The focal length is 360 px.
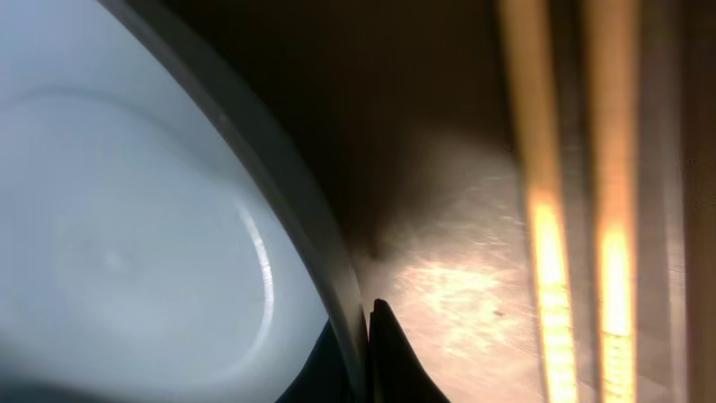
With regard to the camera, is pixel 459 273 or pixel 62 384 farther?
pixel 62 384

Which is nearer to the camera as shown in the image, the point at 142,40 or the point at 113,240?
the point at 142,40

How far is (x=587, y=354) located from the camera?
4.22 inches

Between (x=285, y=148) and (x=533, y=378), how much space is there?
0.346 ft

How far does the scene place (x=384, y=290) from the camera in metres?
0.113

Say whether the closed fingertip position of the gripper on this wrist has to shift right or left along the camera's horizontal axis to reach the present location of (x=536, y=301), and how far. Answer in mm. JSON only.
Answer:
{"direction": "right", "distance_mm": 53}

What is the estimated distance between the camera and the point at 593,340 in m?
0.105

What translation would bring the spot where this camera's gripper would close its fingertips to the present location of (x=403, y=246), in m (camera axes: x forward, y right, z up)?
(0.011, 0.014, 0.021)

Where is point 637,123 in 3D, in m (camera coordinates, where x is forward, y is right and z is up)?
(0.082, 0.065, 0.017)

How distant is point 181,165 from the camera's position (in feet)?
0.339

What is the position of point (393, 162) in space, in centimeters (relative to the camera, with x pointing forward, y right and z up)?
(9.7, 1.0, 1.0)

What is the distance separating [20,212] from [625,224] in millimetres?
183

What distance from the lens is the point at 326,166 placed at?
101mm

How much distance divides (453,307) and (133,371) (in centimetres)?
12.5

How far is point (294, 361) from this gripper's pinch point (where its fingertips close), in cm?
4.0

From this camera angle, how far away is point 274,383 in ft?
0.423

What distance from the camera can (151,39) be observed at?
0.091 metres

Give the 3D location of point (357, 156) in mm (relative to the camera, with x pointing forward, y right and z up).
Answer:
(98, 1, 12)

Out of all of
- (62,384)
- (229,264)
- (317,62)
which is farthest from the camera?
(62,384)

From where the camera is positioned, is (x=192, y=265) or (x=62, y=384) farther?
(x=62, y=384)

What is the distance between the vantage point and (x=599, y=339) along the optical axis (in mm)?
105

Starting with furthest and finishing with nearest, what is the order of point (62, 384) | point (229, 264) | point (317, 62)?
point (62, 384) → point (229, 264) → point (317, 62)

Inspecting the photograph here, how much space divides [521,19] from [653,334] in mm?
93

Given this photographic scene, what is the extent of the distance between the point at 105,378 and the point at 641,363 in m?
0.189

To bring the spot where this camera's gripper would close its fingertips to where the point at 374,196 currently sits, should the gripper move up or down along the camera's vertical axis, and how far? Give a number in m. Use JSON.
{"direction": "up", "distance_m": 0.036}

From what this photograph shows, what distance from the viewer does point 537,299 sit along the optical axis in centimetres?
10.4

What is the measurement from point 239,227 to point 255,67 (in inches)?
1.80
